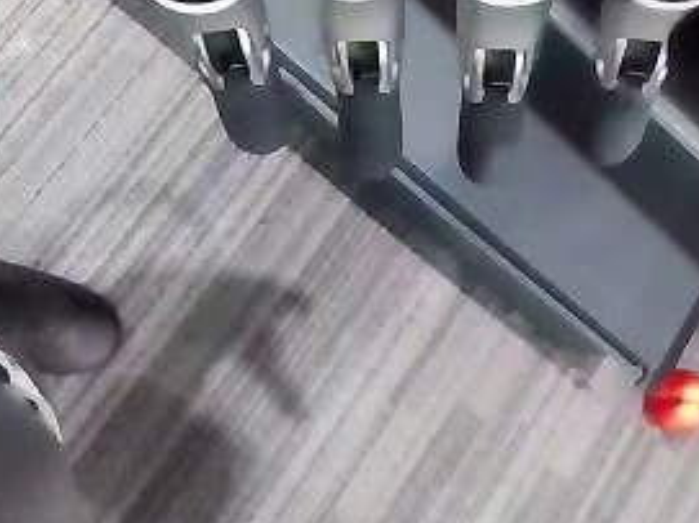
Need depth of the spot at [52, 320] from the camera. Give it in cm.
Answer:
Close to 51.9 centimetres.
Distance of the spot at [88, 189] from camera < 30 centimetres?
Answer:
No.
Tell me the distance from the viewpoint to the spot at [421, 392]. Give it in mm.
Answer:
Looks like 621 millimetres.
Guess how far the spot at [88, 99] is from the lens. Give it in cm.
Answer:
I'd say 58.9 centimetres.
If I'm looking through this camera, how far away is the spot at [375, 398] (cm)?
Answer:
It's roughly 61.3 centimetres from the lens.
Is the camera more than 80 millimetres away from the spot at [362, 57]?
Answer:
Yes.
